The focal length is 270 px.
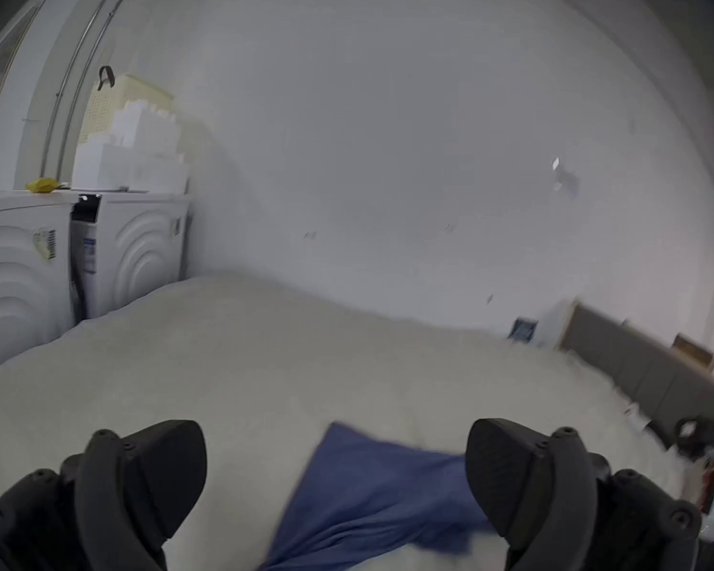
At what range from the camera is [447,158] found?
1.186m

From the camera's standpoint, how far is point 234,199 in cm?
118.8

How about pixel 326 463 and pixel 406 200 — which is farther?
pixel 406 200

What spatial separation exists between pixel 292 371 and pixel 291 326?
0.862 ft

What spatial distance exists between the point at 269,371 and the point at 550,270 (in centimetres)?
156.3

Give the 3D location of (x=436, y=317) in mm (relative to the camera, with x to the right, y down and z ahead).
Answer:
(412, 166, 1359)

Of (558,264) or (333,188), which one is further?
(558,264)

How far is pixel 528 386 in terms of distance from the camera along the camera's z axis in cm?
81.8

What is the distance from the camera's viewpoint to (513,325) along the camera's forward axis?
139.6cm

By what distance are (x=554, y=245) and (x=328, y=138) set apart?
135.6 centimetres

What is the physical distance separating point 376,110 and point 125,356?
134.6 cm

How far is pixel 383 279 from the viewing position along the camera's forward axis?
1.304 meters

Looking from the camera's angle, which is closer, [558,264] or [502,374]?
[502,374]

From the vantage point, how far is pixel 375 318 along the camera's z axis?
113.8 centimetres

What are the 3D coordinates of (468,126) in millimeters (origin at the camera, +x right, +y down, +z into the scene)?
(568, -797, 1147)

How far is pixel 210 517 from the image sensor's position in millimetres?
221

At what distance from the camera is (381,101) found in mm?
1110
